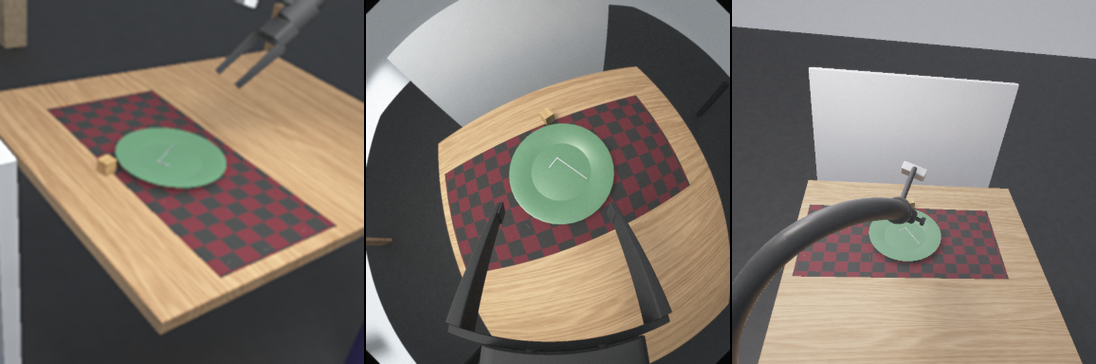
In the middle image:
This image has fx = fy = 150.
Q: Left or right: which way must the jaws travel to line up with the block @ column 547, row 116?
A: Left.
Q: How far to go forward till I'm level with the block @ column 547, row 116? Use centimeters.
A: About 28.3 cm.
